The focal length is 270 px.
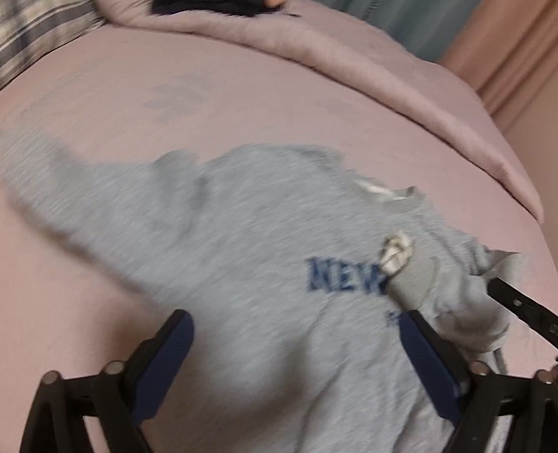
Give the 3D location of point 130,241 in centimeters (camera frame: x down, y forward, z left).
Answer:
(1.1, 19.9, 12.5)

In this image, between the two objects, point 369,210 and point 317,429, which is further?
point 369,210

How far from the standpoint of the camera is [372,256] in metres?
0.271

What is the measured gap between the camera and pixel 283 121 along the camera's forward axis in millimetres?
365

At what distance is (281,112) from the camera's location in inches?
14.82

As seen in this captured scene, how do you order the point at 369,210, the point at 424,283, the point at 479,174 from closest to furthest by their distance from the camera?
1. the point at 424,283
2. the point at 369,210
3. the point at 479,174

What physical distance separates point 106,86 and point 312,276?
1.296 feet

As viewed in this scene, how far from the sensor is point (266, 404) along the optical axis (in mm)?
158

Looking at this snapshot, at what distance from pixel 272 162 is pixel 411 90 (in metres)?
0.456

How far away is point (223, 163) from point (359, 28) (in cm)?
95.0

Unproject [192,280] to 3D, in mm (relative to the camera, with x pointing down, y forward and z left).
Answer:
(42, 200, 69)

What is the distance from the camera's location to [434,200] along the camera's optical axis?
0.393m

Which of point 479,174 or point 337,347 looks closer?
point 337,347

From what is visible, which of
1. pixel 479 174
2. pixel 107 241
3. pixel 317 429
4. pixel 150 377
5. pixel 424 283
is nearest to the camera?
pixel 150 377

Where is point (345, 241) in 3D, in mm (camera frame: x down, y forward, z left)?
(16, 270, -69)

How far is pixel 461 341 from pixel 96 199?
1.334 ft

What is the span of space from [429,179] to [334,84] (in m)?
0.285

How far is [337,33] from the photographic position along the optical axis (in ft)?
2.114

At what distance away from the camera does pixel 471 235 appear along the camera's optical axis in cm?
38.4

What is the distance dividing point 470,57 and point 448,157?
38.50 inches

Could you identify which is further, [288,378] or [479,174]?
[479,174]

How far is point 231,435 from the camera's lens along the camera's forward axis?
0.138 m

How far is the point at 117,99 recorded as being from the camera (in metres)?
0.288
